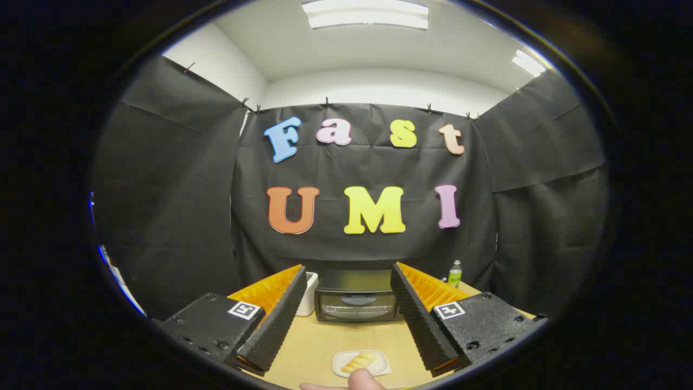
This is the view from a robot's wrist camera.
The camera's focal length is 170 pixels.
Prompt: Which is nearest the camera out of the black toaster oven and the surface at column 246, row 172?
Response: The black toaster oven is closest.

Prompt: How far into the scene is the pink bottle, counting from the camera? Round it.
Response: I can't spot any pink bottle.

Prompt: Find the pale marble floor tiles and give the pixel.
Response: I'd need a view that shows the pale marble floor tiles, and this one doesn't.

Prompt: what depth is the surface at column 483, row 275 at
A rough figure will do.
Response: That's 850 mm.

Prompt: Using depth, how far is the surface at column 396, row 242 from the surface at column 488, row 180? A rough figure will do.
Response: approx 911 mm

